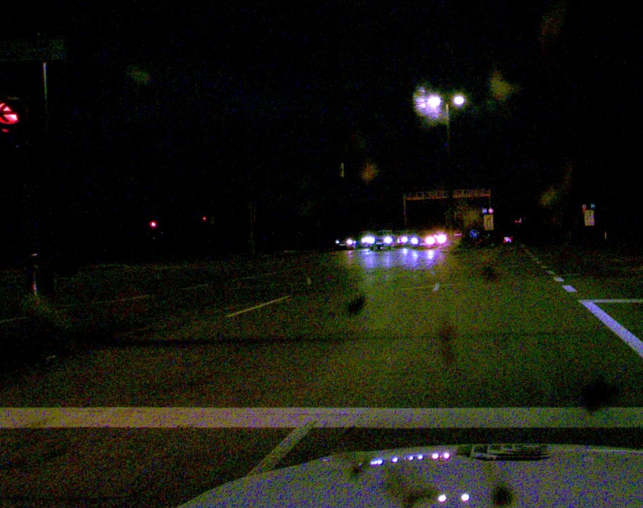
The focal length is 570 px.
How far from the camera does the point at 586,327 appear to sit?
315 inches

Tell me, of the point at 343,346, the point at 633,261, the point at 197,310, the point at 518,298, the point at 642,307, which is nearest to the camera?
the point at 343,346

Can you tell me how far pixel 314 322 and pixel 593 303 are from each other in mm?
5363

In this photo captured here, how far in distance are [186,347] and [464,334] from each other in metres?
3.81

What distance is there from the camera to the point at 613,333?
7.43 meters

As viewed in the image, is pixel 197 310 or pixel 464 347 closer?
pixel 464 347

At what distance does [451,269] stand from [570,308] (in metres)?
11.9

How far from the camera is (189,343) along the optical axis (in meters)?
9.05

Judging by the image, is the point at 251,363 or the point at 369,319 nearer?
the point at 251,363

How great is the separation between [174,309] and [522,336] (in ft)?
25.7

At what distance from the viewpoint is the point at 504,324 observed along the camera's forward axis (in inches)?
349

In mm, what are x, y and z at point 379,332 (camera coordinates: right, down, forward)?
(895, 1188, 8844)

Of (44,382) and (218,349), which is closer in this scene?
(44,382)

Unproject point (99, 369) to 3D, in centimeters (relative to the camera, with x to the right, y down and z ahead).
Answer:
(-237, 128, 759)

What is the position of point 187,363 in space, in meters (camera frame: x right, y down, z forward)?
(-1.48, 1.27, 7.57)

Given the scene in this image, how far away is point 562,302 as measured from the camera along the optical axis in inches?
434

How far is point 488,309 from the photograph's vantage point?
1056 centimetres

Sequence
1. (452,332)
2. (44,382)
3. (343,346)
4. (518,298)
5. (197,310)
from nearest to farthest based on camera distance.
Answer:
(44,382), (343,346), (452,332), (518,298), (197,310)

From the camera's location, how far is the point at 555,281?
15.8 meters

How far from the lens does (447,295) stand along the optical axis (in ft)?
44.0

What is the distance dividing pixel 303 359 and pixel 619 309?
6026mm

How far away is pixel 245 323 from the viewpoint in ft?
34.3

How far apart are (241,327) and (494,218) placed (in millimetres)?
63662
